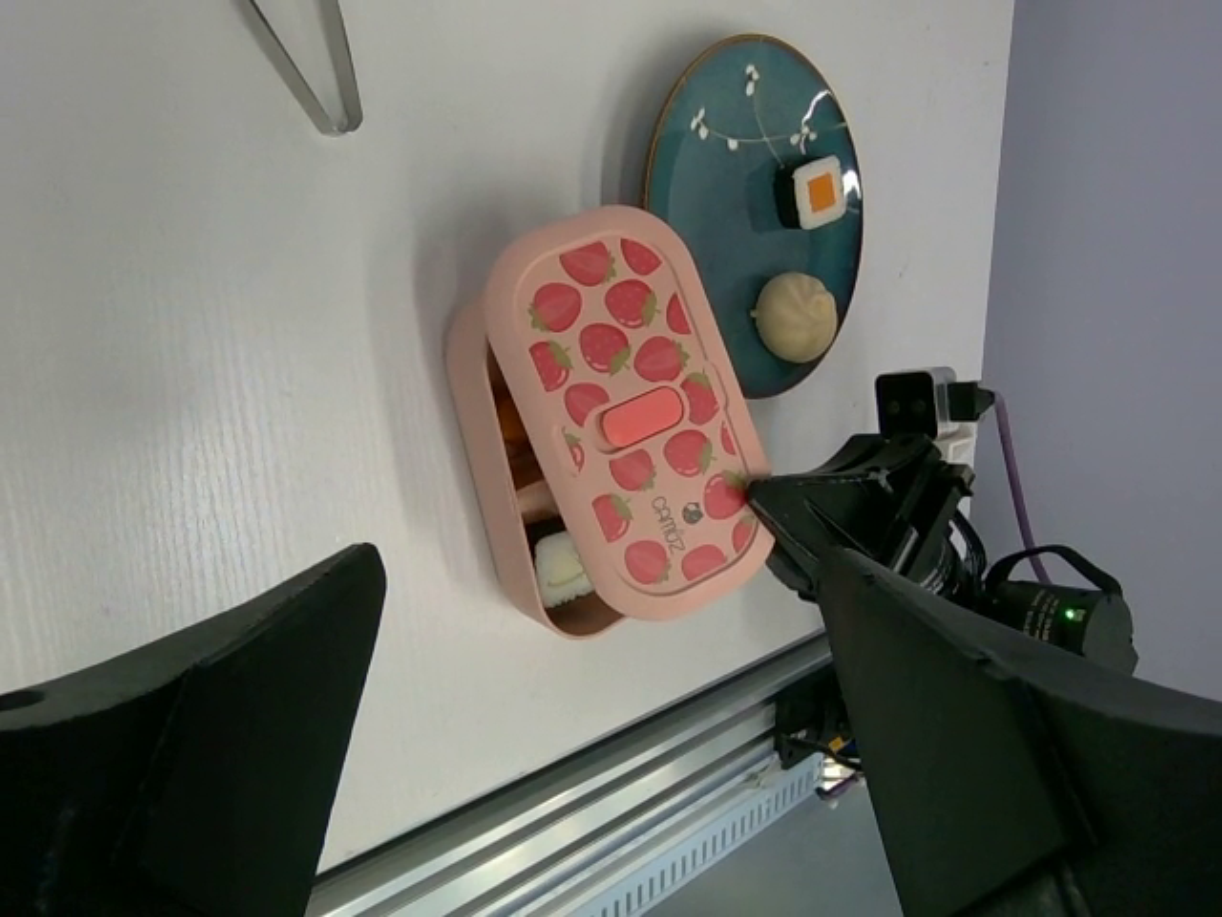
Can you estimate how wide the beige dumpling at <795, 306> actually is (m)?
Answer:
I'd put it at 0.053 m.
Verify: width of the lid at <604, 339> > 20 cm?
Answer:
No
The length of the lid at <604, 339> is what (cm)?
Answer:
It measures roughly 18.4 cm.
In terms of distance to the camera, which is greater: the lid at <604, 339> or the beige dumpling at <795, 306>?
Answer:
the beige dumpling
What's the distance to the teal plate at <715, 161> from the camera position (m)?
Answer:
0.450 m or so.
